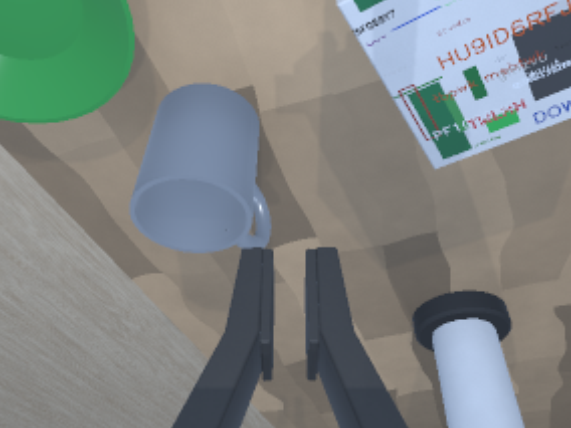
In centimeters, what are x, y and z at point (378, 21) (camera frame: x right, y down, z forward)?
(3.5, -7.2, 18.8)

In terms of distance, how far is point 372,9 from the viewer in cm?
18.5

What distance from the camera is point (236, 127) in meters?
0.298

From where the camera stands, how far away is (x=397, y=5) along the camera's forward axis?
0.183 metres

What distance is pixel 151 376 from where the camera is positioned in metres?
2.519

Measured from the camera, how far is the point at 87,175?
37.5cm

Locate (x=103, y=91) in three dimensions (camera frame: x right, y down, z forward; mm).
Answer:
(-102, -69, 290)

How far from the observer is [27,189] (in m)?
1.534

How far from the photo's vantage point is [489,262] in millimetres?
452

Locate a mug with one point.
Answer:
(208,151)

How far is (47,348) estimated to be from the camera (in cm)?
230.9
